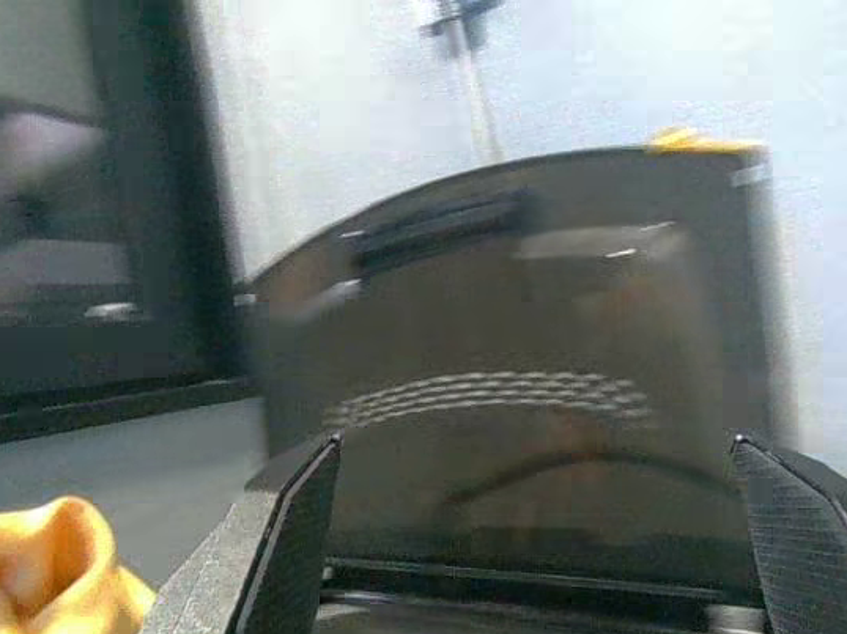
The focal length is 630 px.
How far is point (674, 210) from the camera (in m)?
0.370
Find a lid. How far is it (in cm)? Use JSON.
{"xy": [525, 339], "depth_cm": 43.1}
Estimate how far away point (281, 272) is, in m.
0.538
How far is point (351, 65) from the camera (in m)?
0.659
